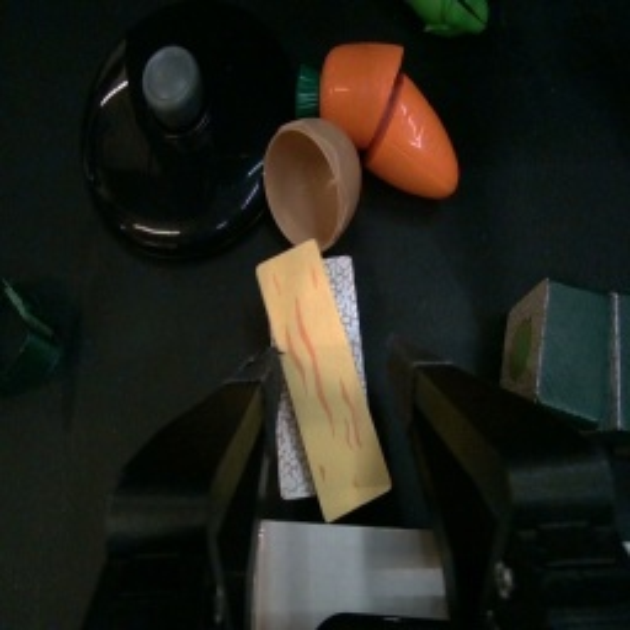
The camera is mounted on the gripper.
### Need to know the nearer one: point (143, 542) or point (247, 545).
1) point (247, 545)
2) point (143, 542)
2

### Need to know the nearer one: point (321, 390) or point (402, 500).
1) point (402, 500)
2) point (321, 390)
2

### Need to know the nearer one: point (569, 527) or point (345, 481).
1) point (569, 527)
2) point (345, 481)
1

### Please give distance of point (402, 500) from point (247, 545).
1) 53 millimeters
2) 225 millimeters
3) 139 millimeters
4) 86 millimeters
4

